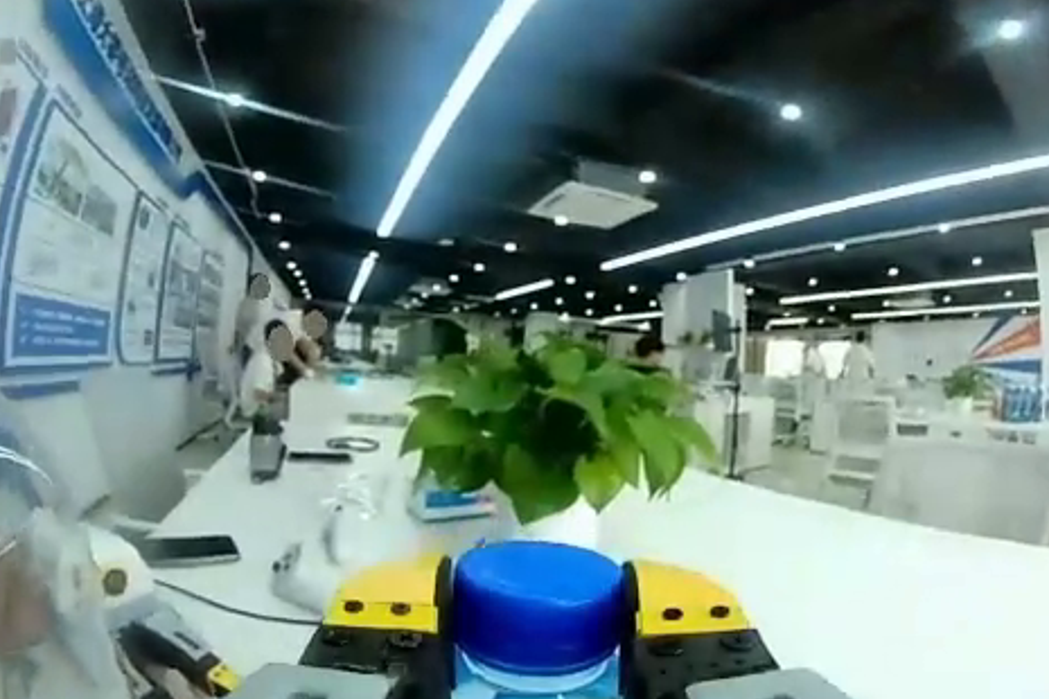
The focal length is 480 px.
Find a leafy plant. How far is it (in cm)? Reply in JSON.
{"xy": [544, 425], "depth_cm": 50.4}
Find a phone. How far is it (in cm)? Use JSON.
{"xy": [188, 551], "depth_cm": 42.3}
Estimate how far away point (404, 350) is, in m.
4.642
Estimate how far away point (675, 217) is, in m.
4.311
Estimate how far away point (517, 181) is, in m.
4.123
